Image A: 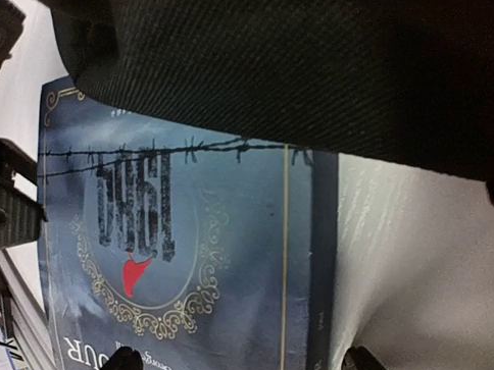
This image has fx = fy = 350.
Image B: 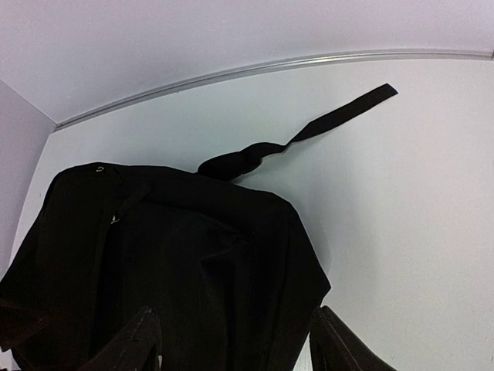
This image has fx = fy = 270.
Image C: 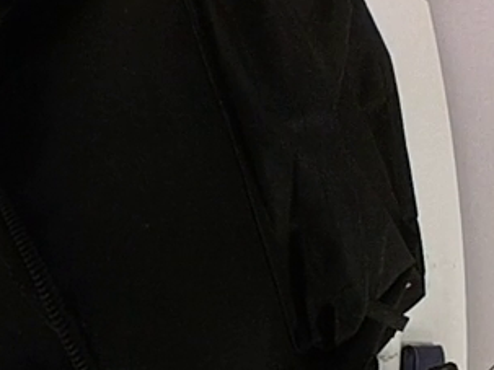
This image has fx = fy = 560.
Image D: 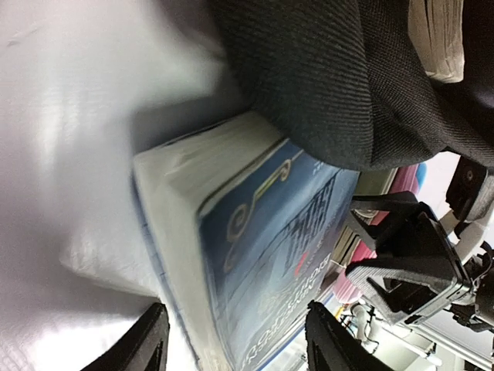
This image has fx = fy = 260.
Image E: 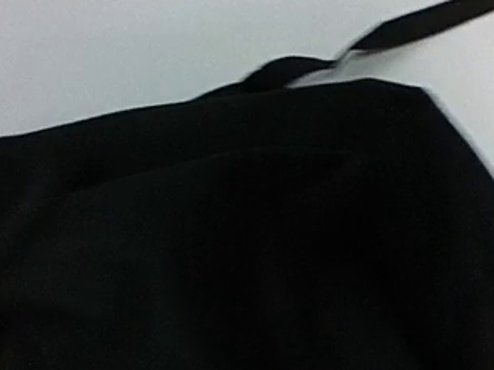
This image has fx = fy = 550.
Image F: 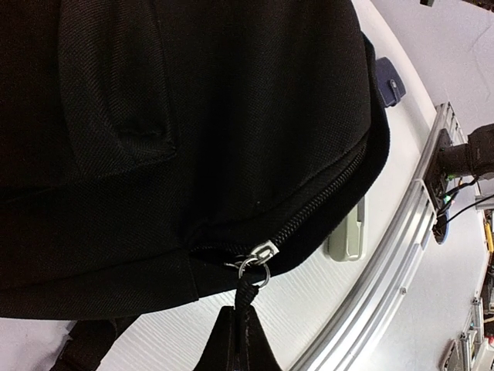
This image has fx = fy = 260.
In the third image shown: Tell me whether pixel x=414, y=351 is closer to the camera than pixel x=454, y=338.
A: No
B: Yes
B
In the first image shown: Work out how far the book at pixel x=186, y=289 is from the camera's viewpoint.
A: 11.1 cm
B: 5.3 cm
A
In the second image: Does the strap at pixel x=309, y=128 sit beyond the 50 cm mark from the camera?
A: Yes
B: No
B
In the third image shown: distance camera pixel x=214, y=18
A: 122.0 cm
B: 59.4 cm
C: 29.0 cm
C
